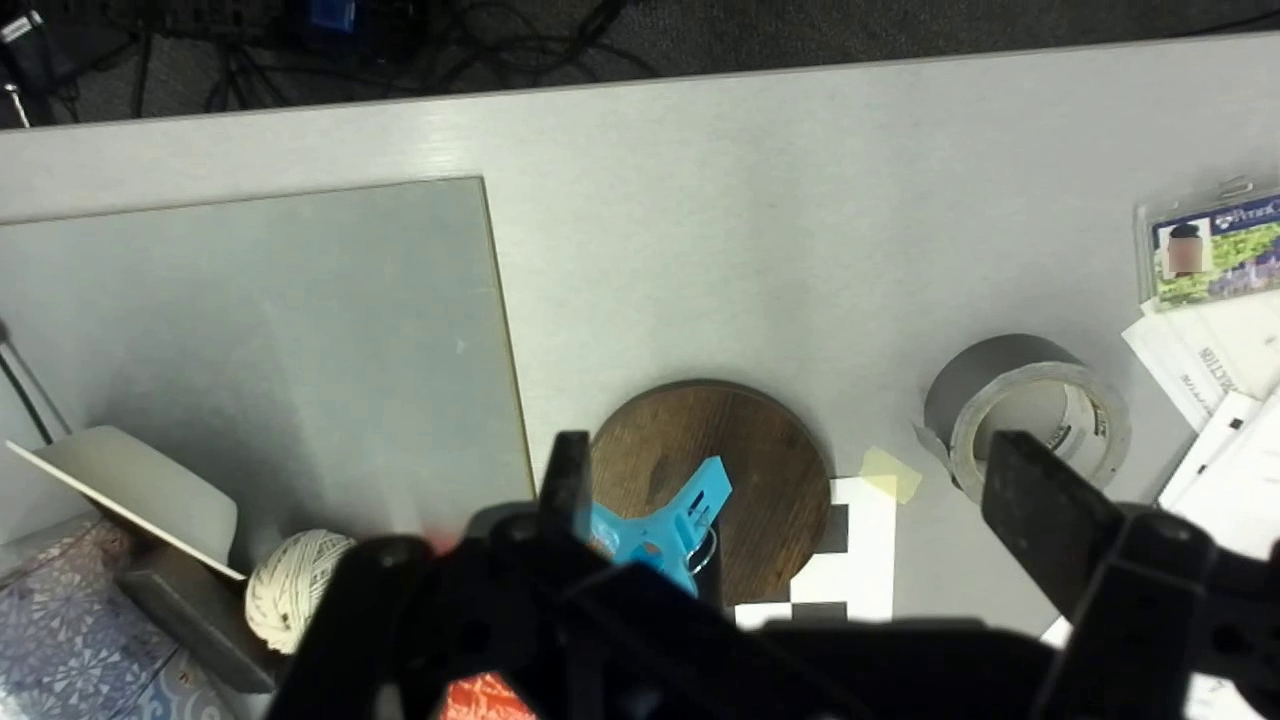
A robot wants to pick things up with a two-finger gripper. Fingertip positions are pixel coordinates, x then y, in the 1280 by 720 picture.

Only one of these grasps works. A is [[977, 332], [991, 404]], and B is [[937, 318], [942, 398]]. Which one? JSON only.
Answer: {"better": "A", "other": "finger_hits_object"}

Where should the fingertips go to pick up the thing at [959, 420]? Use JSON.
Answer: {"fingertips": [[1057, 460], [1060, 329]]}

